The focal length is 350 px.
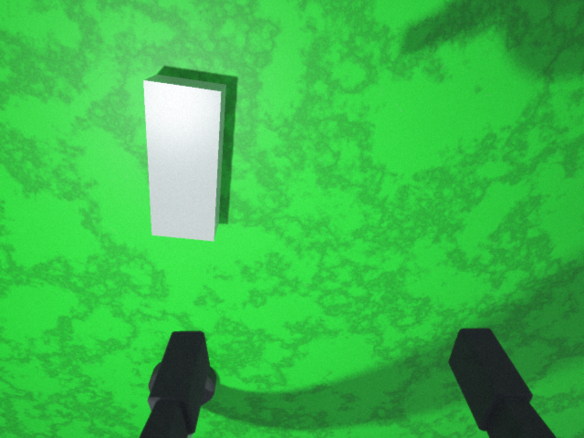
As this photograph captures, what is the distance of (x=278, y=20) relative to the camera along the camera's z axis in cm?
28.7

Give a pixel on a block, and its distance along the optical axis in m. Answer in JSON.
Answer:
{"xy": [184, 155], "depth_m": 0.305}

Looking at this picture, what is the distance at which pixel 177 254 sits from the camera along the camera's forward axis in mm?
396

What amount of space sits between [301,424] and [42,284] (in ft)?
1.414

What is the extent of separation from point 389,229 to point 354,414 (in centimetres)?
34.7

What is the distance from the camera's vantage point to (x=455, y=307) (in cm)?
45.6

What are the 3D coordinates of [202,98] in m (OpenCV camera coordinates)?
(-0.072, -0.097, 0.282)

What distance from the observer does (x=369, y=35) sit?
0.295 m

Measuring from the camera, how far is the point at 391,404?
0.554 m

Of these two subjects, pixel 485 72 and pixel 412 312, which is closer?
pixel 485 72

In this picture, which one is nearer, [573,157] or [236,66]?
[236,66]

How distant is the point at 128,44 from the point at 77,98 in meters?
0.069

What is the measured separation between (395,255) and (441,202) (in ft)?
0.262

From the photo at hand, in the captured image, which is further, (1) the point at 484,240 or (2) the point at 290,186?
(1) the point at 484,240

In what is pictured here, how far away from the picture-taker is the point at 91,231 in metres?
0.377

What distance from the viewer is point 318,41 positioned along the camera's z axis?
29.6 cm

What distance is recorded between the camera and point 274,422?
1.850ft

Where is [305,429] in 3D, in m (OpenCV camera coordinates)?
(0.022, 0.345, 0.578)
